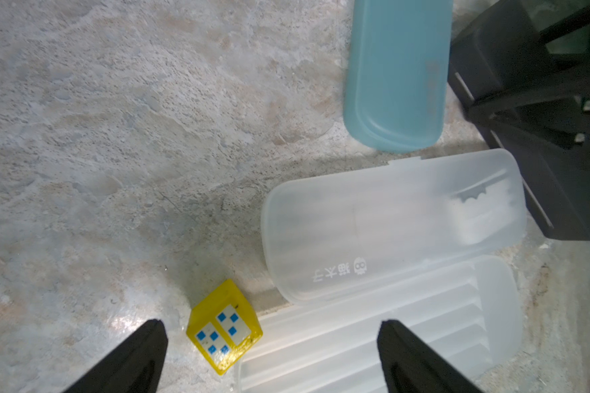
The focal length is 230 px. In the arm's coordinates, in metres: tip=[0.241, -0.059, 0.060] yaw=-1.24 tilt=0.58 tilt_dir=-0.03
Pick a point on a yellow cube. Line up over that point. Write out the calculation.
Yellow cube: at (223, 328)
Where the gripper would land: (254, 289)
Gap right in the image ~ -0.020 m
Gap up in the image ~ -0.009 m
Image right, in the arm's axes = (cos(yaw), sin(yaw)) = (cos(-1.24), sin(-1.24)) = (0.325, -0.946)
Image up, in the arm's axes = (-sin(yaw), cos(yaw)) = (0.946, 0.325)
Move = gap right * image right + gap up * image up = -0.020 * (0.325, -0.946) + (-0.009) * (0.946, 0.325) = (-0.015, 0.016) m
New position = tip + move = (0.241, -0.059) + (-0.015, 0.016) = (0.226, -0.043) m
Distance to move = sqrt((-0.015)**2 + 0.016**2) = 0.022 m
Lined up before the move (within 0.02 m)? 0.022 >= 0.02, so no
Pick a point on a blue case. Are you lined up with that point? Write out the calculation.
Blue case: at (399, 52)
Where the gripper would land: (254, 289)
Gap right in the image ~ 0.104 m
Gap up in the image ~ 0.156 m
Image right, in the arm's axes = (cos(yaw), sin(yaw)) = (cos(-1.24), sin(-1.24)) = (0.325, -0.946)
Image up, in the arm's axes = (-sin(yaw), cos(yaw)) = (0.946, 0.325)
Move = gap right * image right + gap up * image up = 0.104 * (0.325, -0.946) + 0.156 * (0.946, 0.325) = (0.181, -0.048) m
New position = tip + move = (0.241, -0.059) + (0.181, -0.048) = (0.422, -0.107) m
Distance to move = sqrt(0.181**2 + (-0.048)**2) = 0.187 m
Lined up (within 0.02 m)? 0.187 >= 0.02, so no
